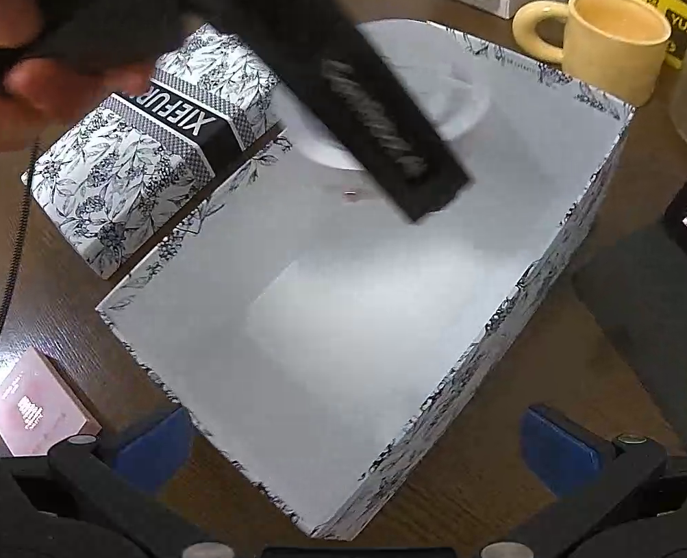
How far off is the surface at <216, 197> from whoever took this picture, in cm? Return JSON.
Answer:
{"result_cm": 26.9}
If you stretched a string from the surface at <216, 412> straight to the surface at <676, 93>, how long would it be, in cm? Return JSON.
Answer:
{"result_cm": 46.5}
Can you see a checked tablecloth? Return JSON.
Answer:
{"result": false}
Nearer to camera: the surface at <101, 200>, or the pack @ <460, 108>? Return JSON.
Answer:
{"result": "pack @ <460, 108>"}
